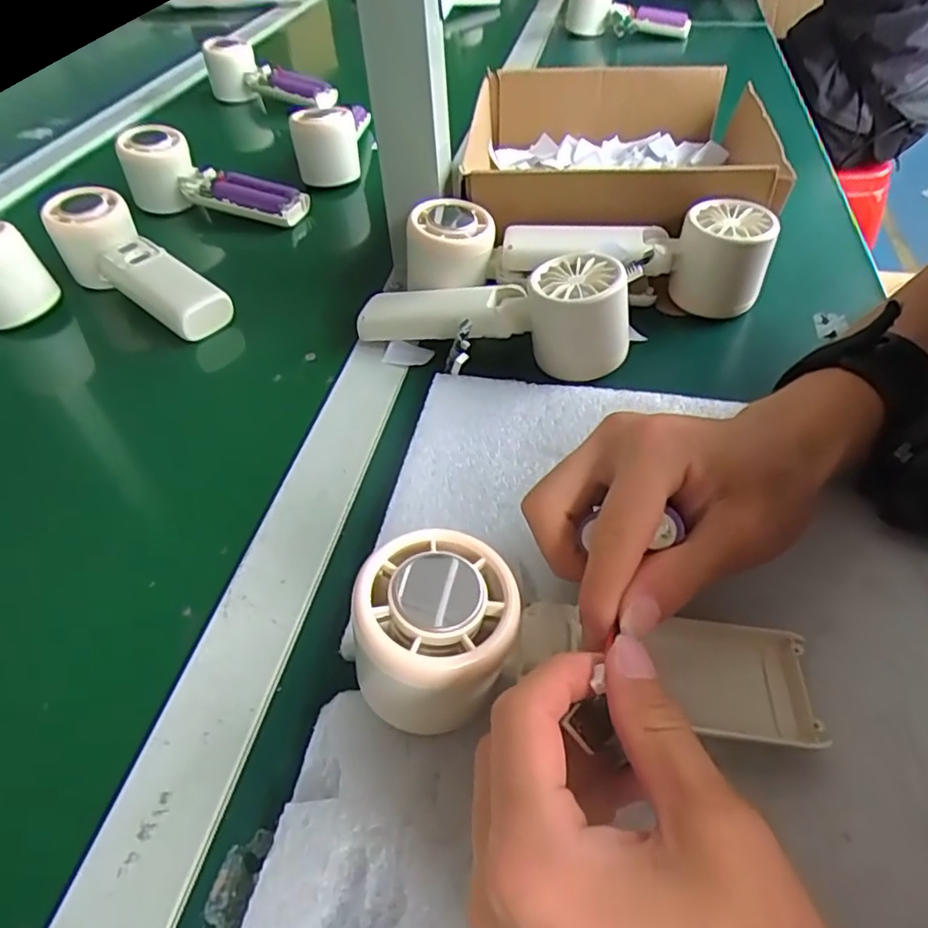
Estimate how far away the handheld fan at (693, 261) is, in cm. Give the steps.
Endpoints: (504, 231), (763, 281)
Actual size ~ 17.0 cm
Size in pixels = sqrt((763 - 504)**2 + (281 - 231)**2) = 264 px
Focal length ~ 630 px
Depth = focal length * actual size / size in pixels = 630 * 17.0 / 264 = 40.6 cm
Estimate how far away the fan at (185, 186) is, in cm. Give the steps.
Endpoints: (117, 136), (296, 225)
Actual size ~ 17.3 cm
Size in pixels = sqrt((296 - 117)**2 + (225 - 136)**2) = 200 px
Depth = focal length * actual size / size in pixels = 630 * 17.3 / 200 = 54.5 cm
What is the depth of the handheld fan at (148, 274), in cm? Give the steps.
Endpoints: (53, 196), (206, 338)
Actual size ~ 15.2 cm
Size in pixels = sqrt((206 - 53)**2 + (338 - 196)**2) = 209 px
Depth = focal length * actual size / size in pixels = 630 * 15.2 / 209 = 45.8 cm
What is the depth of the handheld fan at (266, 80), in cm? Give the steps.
Endpoints: (209, 83), (337, 90)
Actual size ~ 15.3 cm
Size in pixels = sqrt((337 - 209)**2 + (90 - 83)**2) = 128 px
Depth = focal length * actual size / size in pixels = 630 * 15.3 / 128 = 75.3 cm
